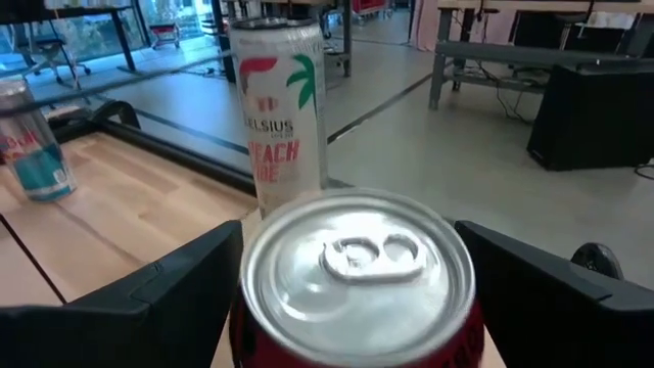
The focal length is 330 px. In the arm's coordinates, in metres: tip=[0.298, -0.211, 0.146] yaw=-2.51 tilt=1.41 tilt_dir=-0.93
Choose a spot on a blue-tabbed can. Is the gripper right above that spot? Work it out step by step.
Blue-tabbed can: at (31, 148)
Where the gripper would land: (358, 238)
Error right in the picture ≈ -0.347 m
Error up in the picture ≈ 0.252 m
Picture right, in the arm's axes = (cos(yaw), sin(yaw)) = (cos(-2.51), sin(-2.51)) = (-0.807, -0.590)
Picture up, in the arm's axes = (-sin(yaw), cos(yaw)) = (0.590, -0.807)
Move = error right × picture right + error up × picture up = -0.347 × (-0.807, -0.590) + 0.252 × (0.590, -0.807) = (0.429, 0.001) m
New position = tip + move = (0.298, -0.211) + (0.429, 0.001) = (0.727, -0.210) m
Distance to move = √(0.429² + 0.001²) = 0.429 m
Lined up (within 0.02 m)? 0.429 ≥ 0.02, so no
